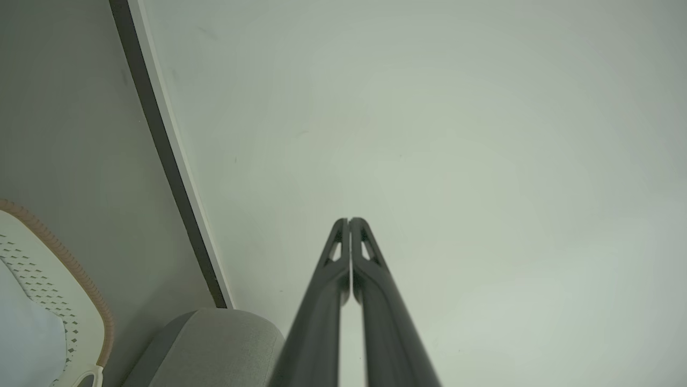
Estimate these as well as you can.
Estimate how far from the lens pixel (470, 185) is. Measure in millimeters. 664 mm.
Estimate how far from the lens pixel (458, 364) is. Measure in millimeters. 1084 mm.
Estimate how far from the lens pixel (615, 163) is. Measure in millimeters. 608 mm.
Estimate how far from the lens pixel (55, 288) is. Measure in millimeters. 334 mm.
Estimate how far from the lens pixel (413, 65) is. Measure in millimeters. 531 mm.
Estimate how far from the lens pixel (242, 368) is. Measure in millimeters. 542 mm.
